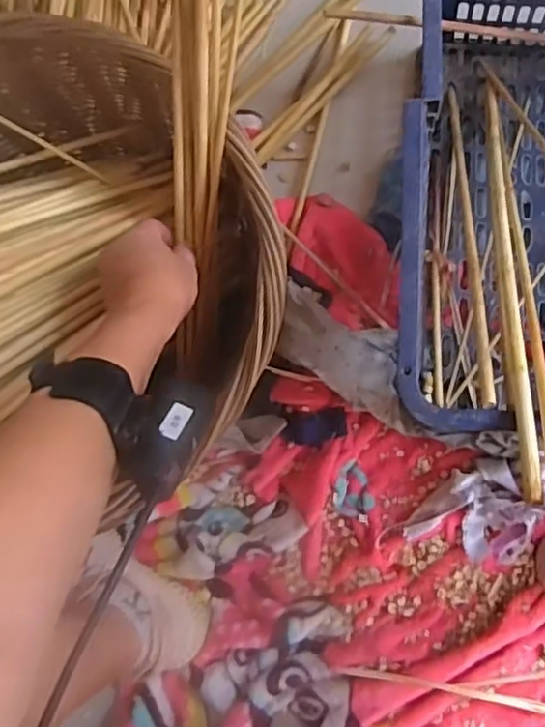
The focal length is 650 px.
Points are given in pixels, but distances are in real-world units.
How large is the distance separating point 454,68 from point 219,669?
733 millimetres

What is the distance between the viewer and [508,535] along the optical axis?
67.2 centimetres

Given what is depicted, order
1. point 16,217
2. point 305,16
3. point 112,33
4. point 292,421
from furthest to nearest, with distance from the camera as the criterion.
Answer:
point 305,16 > point 292,421 > point 16,217 > point 112,33

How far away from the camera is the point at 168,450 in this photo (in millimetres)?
404

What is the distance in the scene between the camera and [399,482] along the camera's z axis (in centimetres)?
73.3

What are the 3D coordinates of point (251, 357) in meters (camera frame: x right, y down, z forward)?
(-0.011, -0.007, 0.514)

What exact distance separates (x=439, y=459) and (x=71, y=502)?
0.460 metres

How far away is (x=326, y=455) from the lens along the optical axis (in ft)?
2.356

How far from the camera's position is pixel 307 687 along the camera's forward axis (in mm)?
716

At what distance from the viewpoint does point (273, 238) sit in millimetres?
515

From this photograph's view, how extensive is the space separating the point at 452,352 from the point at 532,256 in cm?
14.8

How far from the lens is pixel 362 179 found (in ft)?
2.588

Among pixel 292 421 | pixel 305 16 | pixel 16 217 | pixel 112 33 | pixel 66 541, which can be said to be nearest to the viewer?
pixel 66 541

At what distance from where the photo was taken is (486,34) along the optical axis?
0.703 metres

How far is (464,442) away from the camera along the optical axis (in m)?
0.687

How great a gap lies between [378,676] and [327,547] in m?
0.136

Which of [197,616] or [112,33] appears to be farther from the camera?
[197,616]

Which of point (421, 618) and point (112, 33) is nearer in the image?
point (112, 33)

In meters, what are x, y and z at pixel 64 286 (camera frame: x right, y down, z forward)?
(-0.165, -0.068, 0.580)

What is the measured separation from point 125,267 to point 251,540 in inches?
13.83

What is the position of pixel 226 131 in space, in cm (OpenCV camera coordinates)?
(-3.3, -18.4, 51.2)

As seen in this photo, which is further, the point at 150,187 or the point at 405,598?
the point at 405,598

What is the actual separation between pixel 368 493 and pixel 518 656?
0.756 ft
